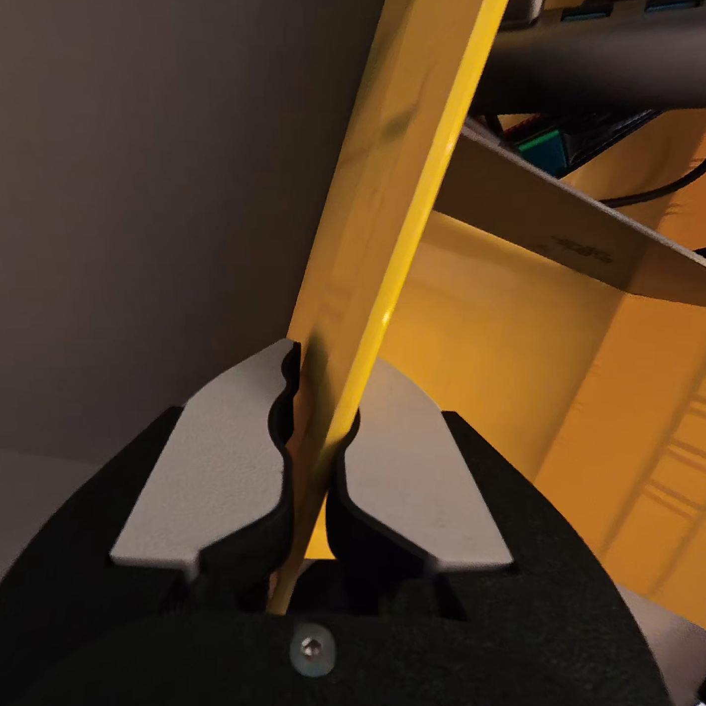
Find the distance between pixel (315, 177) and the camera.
The picture puts pixel (315, 177) at a depth of 7 inches.
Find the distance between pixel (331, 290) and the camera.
The picture puts pixel (331, 290) at a depth of 5 inches.
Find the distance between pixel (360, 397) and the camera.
The picture puts pixel (360, 397) at a depth of 4 inches.
